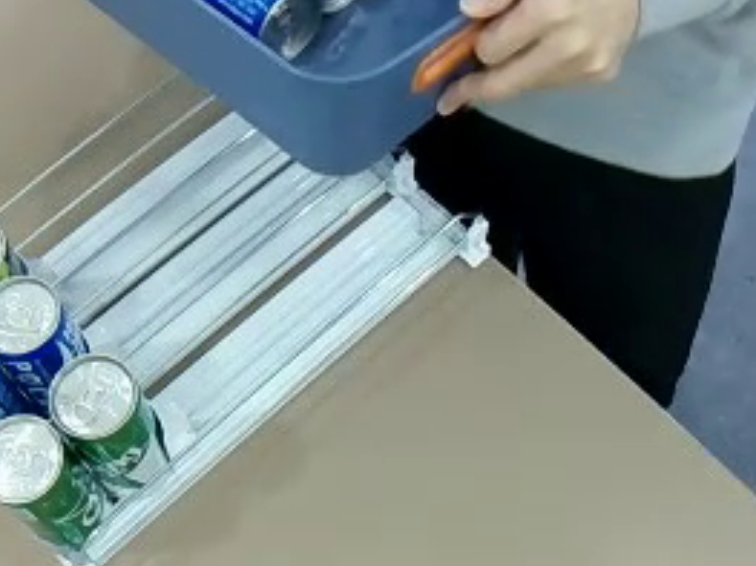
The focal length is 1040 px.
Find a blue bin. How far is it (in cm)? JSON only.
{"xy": [360, 90], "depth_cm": 50.0}
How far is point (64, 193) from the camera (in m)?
0.779
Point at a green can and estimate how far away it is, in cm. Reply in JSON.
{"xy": [33, 478], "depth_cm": 55.2}
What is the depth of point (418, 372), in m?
0.731
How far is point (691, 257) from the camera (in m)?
0.926
